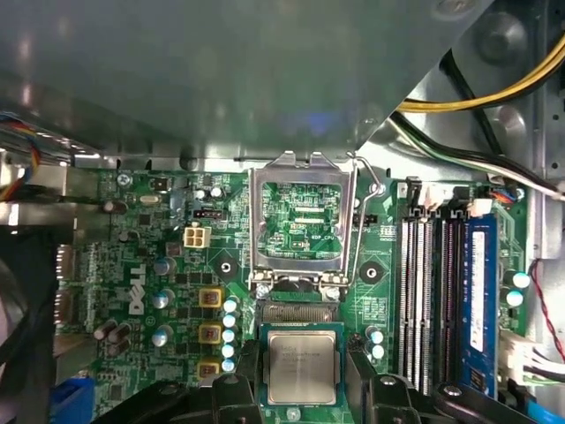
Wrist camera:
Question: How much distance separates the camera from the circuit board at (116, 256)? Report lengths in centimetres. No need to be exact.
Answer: about 18 centimetres

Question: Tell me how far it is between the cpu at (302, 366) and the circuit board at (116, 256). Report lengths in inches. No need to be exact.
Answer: about 4 inches

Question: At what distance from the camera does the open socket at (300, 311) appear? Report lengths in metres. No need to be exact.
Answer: about 0.17 metres

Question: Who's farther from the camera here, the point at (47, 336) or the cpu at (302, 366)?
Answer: the cpu at (302, 366)

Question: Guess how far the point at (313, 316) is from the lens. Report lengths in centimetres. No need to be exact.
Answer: about 17 centimetres

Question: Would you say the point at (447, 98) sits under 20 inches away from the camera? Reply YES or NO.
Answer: YES

